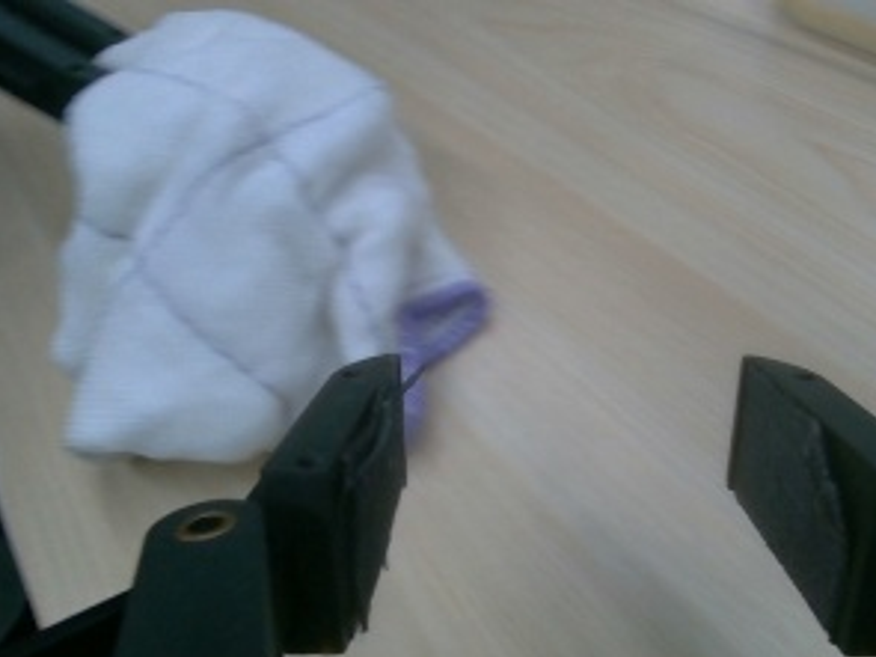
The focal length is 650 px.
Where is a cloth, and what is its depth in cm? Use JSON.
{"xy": [224, 254], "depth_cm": 16.0}
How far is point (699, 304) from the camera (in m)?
0.181
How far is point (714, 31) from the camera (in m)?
0.256
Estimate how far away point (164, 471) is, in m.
0.174
